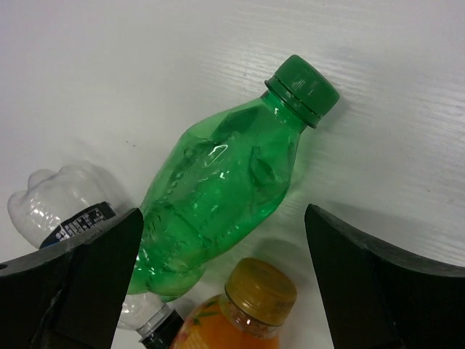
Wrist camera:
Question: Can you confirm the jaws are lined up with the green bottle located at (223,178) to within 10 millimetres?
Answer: No.

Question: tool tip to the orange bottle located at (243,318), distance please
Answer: Approximately 6.0 centimetres.

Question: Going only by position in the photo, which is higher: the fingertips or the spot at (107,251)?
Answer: The fingertips.

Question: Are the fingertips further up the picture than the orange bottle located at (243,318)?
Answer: Yes.

